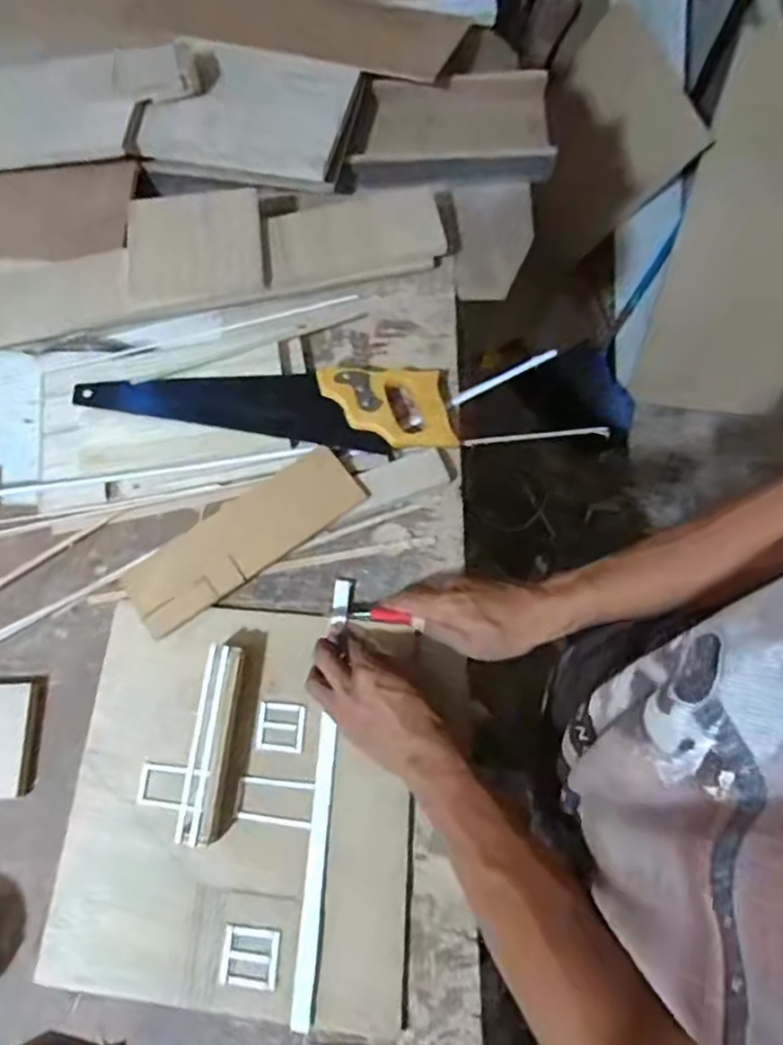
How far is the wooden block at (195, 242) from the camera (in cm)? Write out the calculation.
Opposite edges: (125, 249), (262, 249)
True size: about 16.7 cm
Apparent size = 262 - 125 = 137 px
Focal length: about 590 px
Depth = focal length * true size / apparent size = 590 * 16.7 / 137 = 71.9 cm
